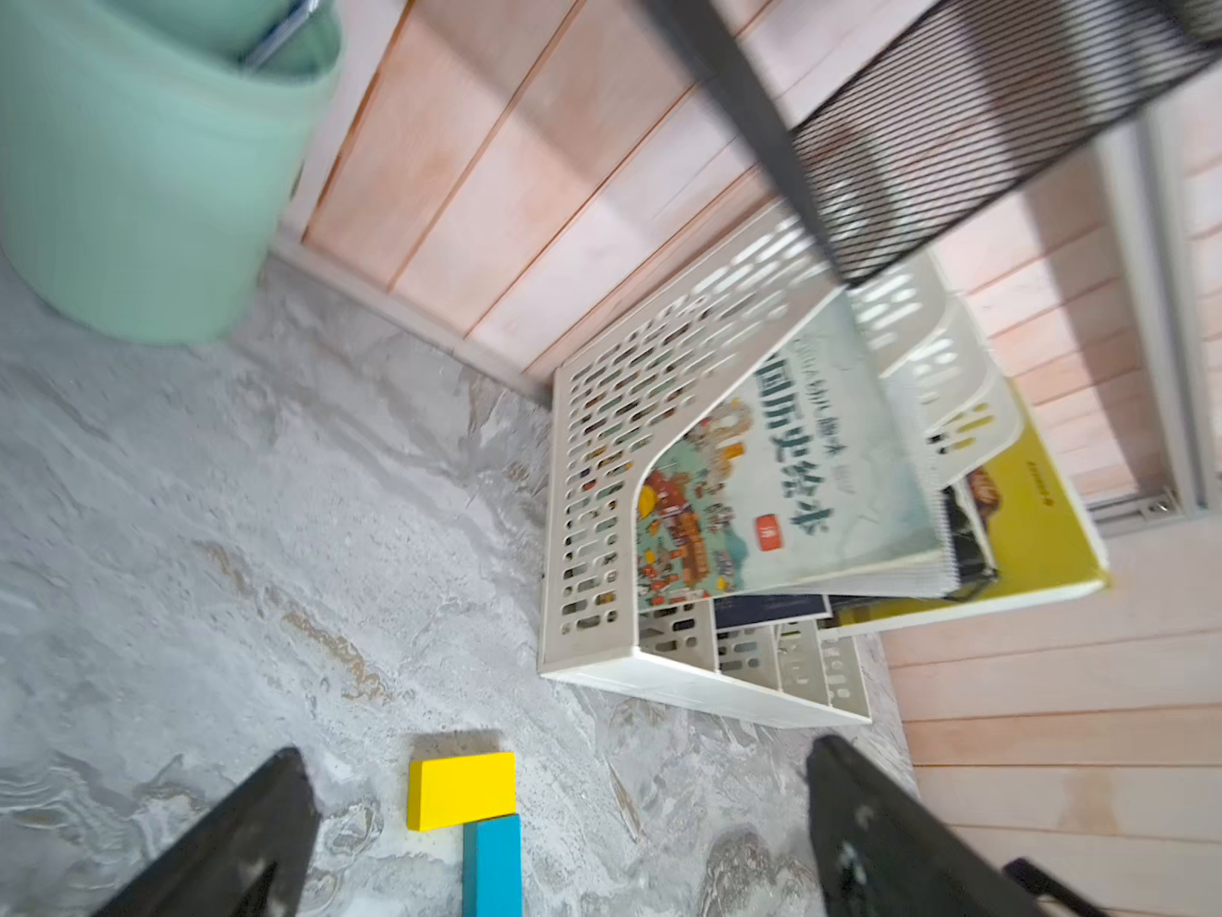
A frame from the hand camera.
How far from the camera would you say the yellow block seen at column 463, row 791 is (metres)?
Close to 0.277 m.
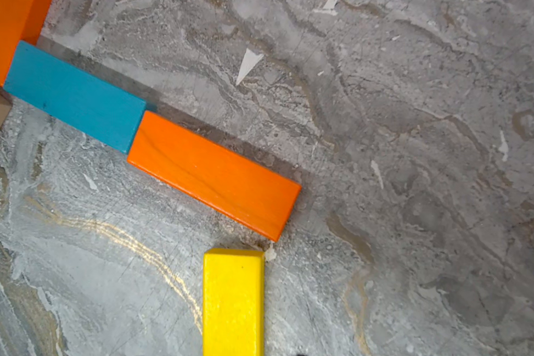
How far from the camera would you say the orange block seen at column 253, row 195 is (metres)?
Close to 0.182 m.
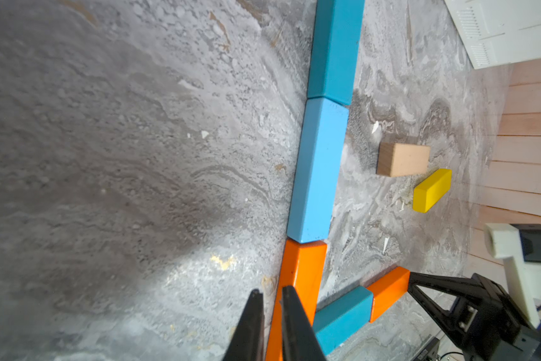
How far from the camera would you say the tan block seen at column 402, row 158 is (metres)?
Close to 0.205 m.
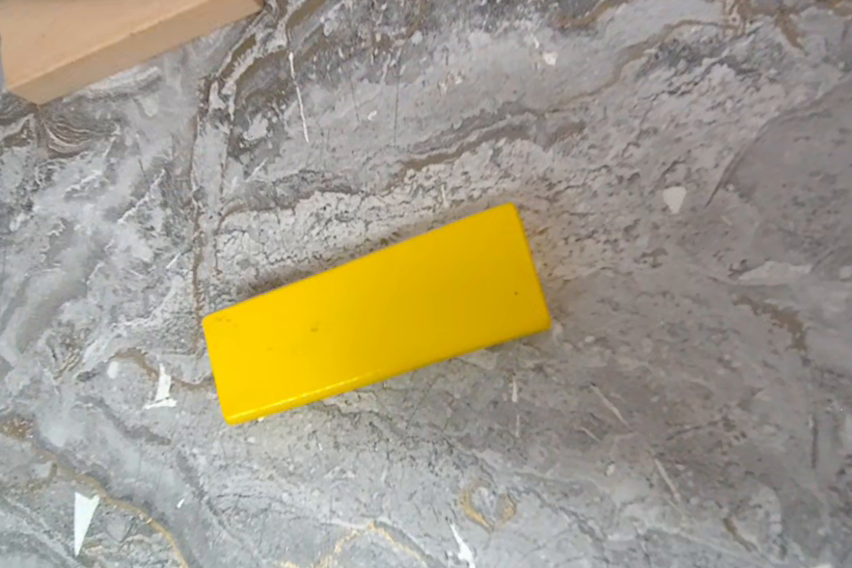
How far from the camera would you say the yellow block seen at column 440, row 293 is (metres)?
Close to 0.162 m.
